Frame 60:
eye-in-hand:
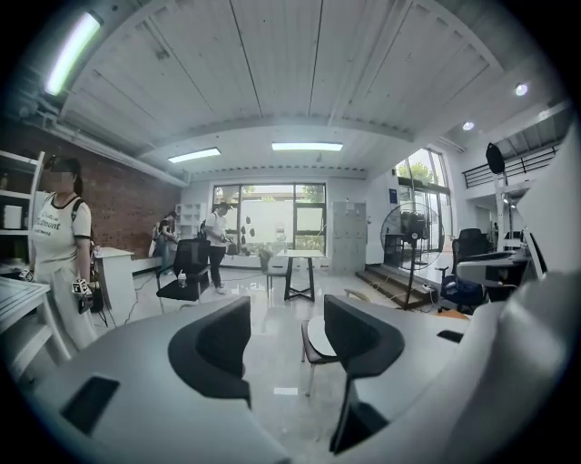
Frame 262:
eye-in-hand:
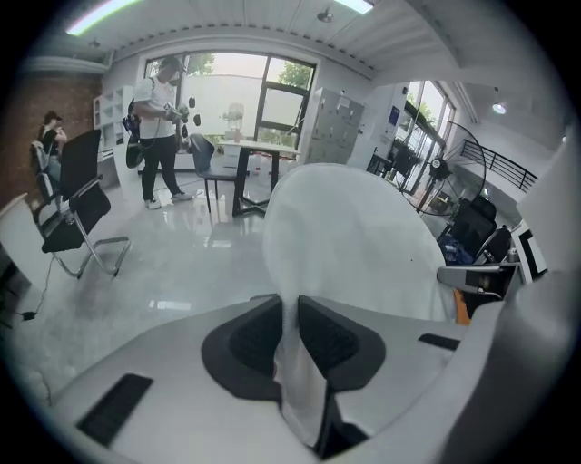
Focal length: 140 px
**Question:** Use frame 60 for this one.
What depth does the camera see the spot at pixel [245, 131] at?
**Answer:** About 6.8 ft.

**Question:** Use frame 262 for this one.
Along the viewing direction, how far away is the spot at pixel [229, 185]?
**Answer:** About 7.9 ft.

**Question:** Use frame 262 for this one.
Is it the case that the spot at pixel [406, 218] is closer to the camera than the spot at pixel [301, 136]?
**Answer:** Yes.

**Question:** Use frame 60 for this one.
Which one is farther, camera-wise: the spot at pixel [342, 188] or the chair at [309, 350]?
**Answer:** The spot at pixel [342, 188].

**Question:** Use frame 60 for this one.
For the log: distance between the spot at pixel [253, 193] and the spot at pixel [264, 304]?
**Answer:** About 11.6 ft.

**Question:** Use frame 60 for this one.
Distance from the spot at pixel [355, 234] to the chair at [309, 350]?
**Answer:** About 11.7 ft.

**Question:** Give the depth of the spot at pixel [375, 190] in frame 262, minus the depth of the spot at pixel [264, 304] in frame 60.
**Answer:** -6.5 ft.

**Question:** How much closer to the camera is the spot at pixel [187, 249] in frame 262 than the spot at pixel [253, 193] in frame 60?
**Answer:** 11.3 ft.

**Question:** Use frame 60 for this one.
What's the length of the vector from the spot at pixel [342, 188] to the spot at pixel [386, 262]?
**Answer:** About 9.2 ft.

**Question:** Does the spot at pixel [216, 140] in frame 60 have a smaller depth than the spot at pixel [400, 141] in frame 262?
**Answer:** Yes.

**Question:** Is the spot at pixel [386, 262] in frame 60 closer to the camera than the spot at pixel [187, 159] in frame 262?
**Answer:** No.

